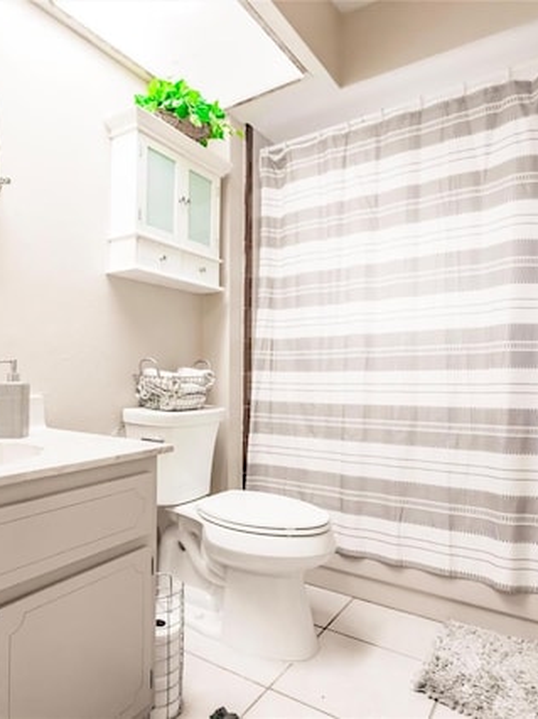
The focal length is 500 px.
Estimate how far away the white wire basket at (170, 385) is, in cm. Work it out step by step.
Opposite edges: (135, 380), (214, 385)
True span: about 30.6 cm
Span in the image = sqrt((214 - 135)^2 + (385 - 380)^2) = 79 px
Distance from the camera = focal length * true span / span in the image = 500 * 30.6 / 79 = 193.7 cm
